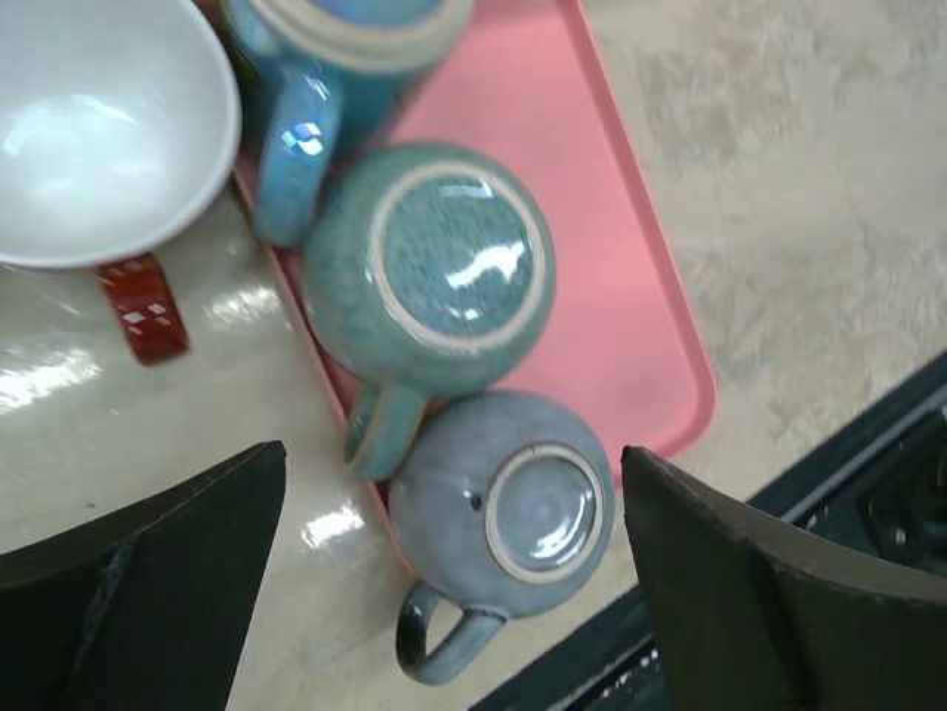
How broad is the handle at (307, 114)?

2.1 centimeters.

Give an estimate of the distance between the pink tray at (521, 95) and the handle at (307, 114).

17.9 centimeters.

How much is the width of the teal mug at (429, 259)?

10.1 centimeters.

